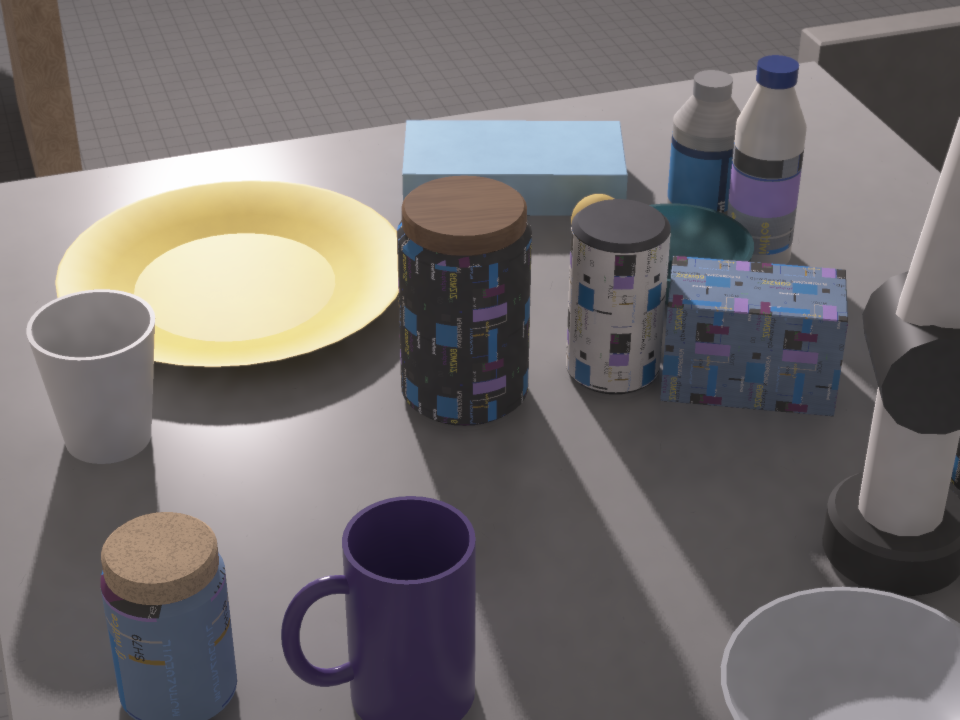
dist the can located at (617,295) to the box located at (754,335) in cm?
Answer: About 9.5 cm
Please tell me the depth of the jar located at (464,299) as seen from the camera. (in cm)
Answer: About 109.5 cm
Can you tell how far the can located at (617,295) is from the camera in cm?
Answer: About 113.9 cm
